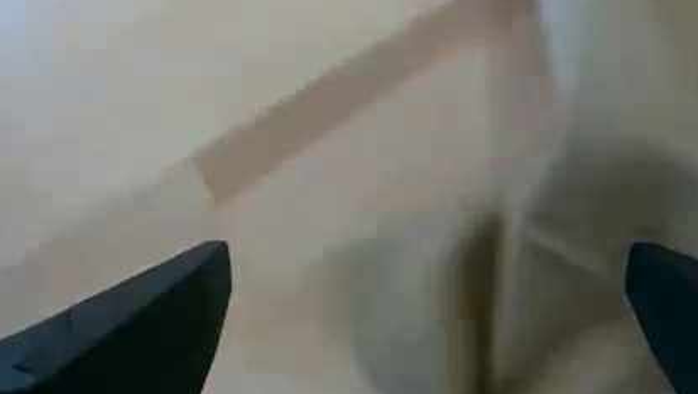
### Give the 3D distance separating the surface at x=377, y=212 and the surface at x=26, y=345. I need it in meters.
0.102

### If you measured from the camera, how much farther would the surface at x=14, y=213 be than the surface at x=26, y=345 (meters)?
0.107

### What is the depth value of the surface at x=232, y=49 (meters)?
0.166

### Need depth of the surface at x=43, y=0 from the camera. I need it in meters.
0.176

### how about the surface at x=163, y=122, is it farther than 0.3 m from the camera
No.

